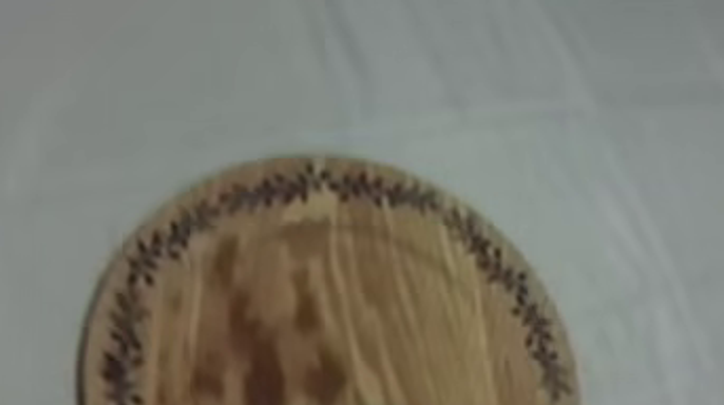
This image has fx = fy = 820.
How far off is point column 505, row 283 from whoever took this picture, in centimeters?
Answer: 60.1 centimeters
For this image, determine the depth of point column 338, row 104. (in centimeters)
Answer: 64.0 centimeters
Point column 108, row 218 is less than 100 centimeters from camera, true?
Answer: Yep
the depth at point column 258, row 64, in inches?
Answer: 24.9 inches
